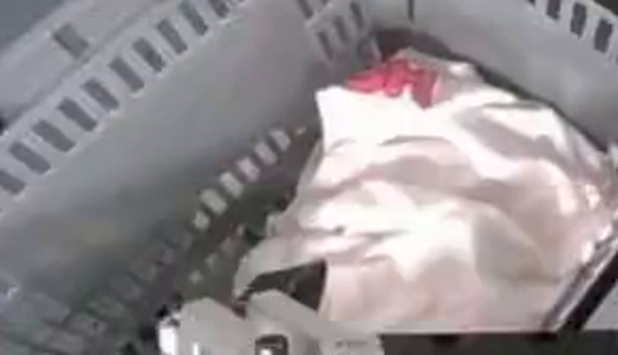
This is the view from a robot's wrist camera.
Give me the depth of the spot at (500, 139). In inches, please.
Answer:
Approx. 17.3 in
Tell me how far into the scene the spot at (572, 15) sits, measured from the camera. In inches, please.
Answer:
Approx. 14.6 in
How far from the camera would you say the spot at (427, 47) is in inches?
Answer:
Approx. 20.8 in
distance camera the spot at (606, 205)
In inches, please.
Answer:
Approx. 16.2 in
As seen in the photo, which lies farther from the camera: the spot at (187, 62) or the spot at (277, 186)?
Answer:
The spot at (277, 186)
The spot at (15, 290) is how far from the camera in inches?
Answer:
Approx. 17.6 in
